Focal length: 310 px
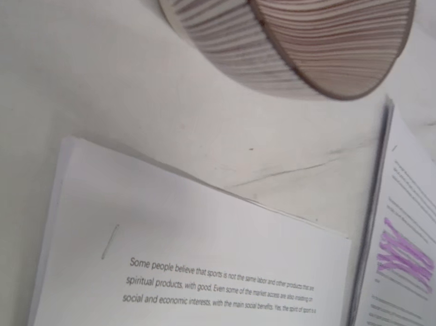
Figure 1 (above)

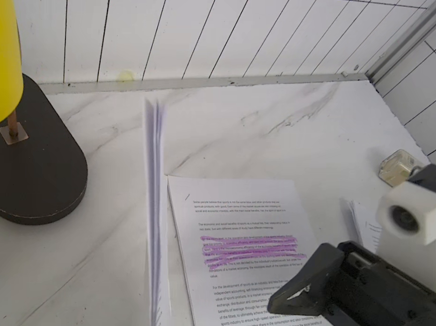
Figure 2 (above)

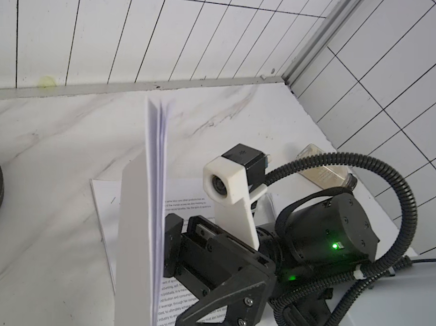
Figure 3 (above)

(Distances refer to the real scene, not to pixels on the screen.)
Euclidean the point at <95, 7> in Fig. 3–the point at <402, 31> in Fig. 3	0.604 metres
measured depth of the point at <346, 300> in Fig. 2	0.302 metres
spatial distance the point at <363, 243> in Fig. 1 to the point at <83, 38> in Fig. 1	0.243 metres
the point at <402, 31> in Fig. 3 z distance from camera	0.750 metres
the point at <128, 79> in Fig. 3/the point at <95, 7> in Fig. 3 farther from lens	the point at <128, 79> in Fig. 3
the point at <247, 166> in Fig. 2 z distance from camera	0.499 metres
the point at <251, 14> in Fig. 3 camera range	0.644 metres
